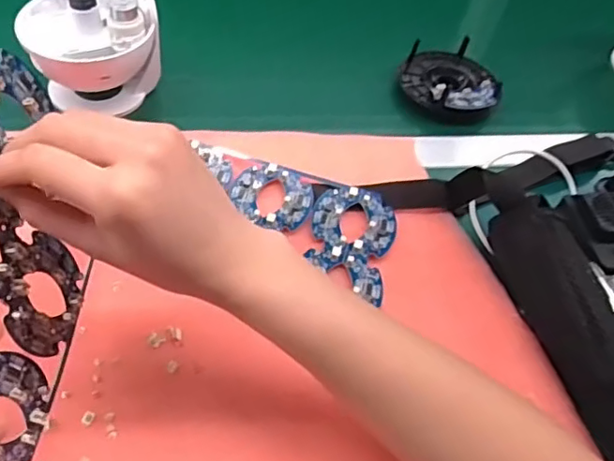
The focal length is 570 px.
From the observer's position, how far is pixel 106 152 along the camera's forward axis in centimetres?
23.4

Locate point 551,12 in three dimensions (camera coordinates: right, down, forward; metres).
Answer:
(0.336, -0.304, 0.848)

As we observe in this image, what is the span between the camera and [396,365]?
0.298 m

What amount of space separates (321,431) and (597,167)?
384mm

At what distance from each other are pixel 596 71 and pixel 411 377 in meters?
0.614

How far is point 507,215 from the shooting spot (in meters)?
0.437

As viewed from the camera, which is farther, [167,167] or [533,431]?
[533,431]

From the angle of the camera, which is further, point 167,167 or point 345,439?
point 345,439

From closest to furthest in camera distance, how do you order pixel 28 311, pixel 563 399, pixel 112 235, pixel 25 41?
pixel 112 235 < pixel 28 311 < pixel 563 399 < pixel 25 41

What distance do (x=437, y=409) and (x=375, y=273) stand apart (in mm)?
151

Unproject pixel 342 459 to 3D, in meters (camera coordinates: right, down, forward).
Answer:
(0.020, 0.137, 0.341)

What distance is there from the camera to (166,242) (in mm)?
244

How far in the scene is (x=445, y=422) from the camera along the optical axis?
0.968 ft

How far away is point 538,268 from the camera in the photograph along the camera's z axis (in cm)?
41.6

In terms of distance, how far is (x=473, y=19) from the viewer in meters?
1.029

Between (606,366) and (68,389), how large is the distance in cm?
33.7

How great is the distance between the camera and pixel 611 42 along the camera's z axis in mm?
721

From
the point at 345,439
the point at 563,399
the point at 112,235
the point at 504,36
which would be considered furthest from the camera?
the point at 504,36

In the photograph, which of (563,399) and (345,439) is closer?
(345,439)

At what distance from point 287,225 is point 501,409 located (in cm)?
21.2

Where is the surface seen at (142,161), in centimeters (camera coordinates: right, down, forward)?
(-7.0, -2.9, 23.4)

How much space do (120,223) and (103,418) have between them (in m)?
0.168

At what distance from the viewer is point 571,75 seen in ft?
2.674
